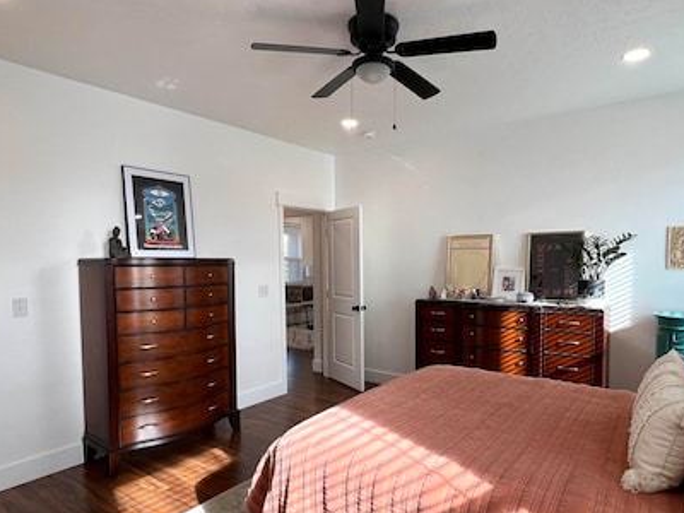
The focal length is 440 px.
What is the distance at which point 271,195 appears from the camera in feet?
15.2

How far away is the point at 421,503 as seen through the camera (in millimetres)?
1277

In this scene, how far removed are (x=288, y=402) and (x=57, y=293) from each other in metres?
2.25

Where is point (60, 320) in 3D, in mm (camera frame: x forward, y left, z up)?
(3150, 1953, -465)

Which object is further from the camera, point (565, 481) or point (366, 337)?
point (366, 337)

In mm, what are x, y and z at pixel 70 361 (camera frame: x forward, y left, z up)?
(3181, 1915, -764)

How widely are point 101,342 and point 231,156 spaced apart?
6.78 feet

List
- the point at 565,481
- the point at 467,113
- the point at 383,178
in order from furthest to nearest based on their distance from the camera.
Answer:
the point at 383,178
the point at 467,113
the point at 565,481

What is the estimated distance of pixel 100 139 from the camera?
3.40 metres

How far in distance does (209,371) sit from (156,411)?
48 centimetres

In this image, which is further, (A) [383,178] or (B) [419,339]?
(A) [383,178]

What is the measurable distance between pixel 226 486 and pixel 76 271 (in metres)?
1.86

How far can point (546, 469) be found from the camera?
1.33m

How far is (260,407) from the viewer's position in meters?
4.24

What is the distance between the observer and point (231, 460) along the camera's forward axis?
10.2ft

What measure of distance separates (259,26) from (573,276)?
319cm

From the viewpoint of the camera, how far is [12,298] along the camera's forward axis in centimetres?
295

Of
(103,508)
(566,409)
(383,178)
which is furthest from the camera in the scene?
(383,178)

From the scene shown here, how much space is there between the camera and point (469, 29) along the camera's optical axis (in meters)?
2.48

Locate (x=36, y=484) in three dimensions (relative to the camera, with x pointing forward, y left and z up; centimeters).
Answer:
(287, 197, -150)

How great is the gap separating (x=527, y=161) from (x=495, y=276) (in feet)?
3.72

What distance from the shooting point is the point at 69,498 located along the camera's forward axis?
2671mm

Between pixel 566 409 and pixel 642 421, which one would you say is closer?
pixel 642 421
